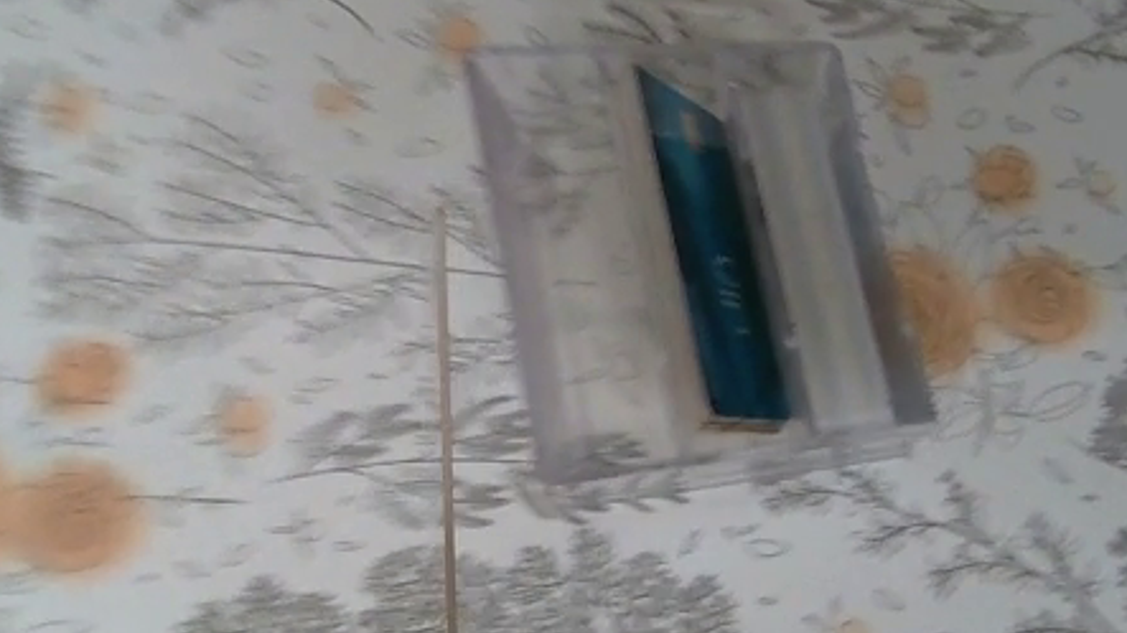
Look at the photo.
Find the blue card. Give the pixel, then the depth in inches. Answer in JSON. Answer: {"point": [721, 263], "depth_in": 9}
